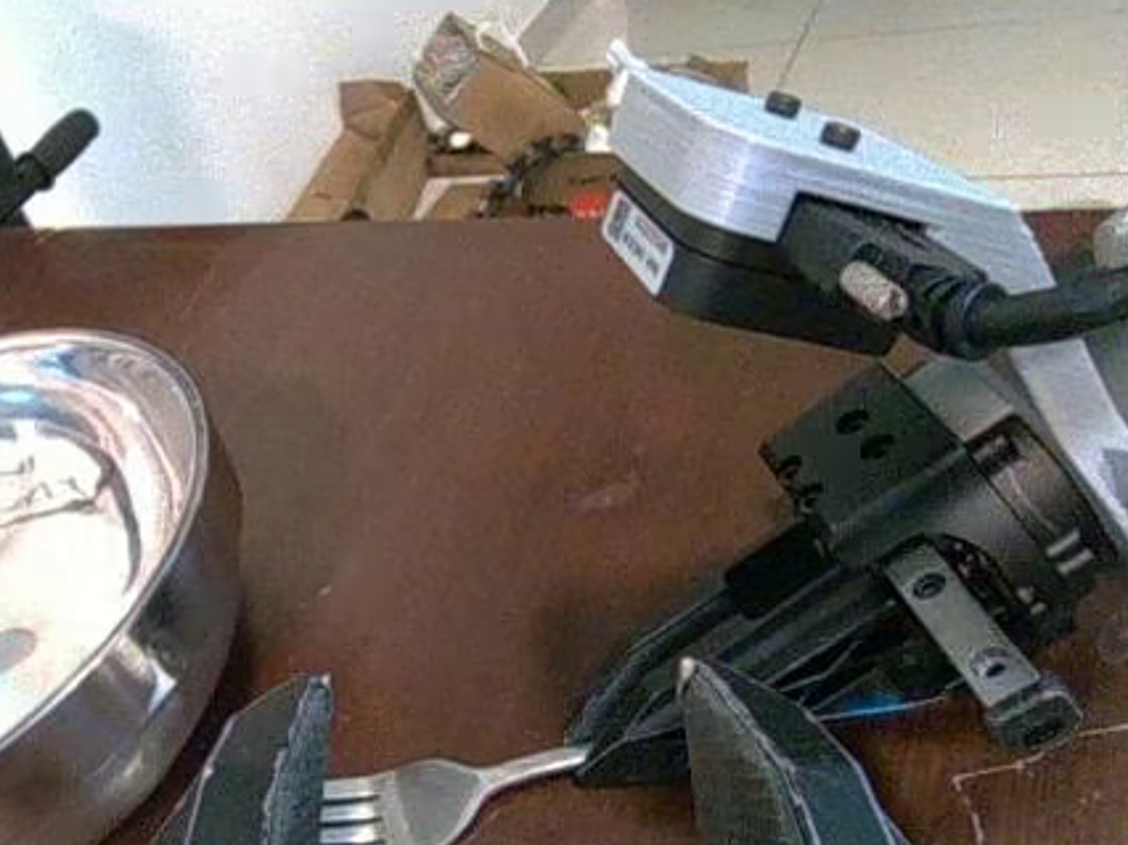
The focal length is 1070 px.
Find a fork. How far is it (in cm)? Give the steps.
Position in the image: (385, 819)
Endpoints: (441, 757), (459, 835)
Span in pixels = sqrt((459 - 441)^2 + (835 - 757)^2) = 80 px
Real span ≈ 1.8 cm
Distance from the camera = focal length * real span / span in pixels = 1070 * 1.8 / 80 = 24.1 cm
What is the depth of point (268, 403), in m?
0.363
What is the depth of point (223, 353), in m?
0.396
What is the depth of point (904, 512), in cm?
18.6
